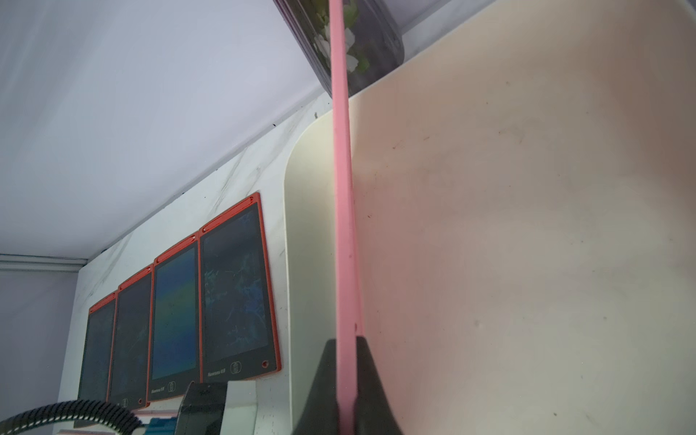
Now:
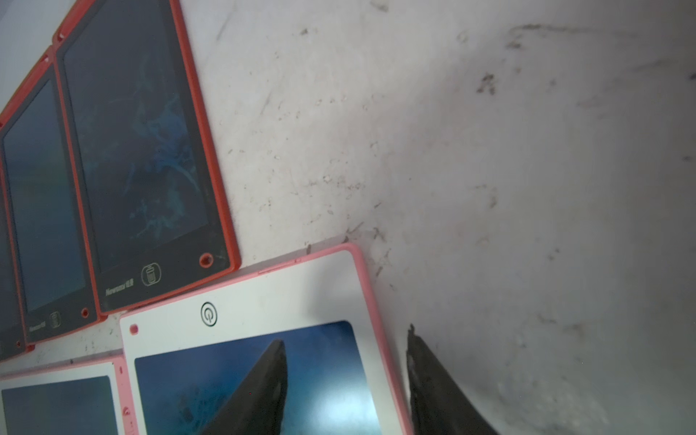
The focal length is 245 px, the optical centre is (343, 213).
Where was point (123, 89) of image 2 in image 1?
[233, 266]
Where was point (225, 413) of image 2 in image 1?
on the gripper
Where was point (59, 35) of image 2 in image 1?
[203, 229]
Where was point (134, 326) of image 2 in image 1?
hidden
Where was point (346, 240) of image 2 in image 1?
hidden
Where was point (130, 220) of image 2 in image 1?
[227, 335]
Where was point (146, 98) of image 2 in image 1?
[245, 275]
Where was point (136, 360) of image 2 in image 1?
hidden
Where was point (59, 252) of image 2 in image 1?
[182, 346]
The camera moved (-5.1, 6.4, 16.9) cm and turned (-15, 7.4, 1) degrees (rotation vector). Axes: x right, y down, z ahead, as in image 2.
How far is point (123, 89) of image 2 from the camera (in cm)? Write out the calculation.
Match in image 1: (233, 266)
Lens distortion: small, but non-square pixels can throw off triangulation
Depth by eye ≈ 16.9 cm
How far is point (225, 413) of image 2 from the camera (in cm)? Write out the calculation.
Match in image 1: it moves with the camera, so can't triangulate
Depth by eye ≈ 6.2 cm
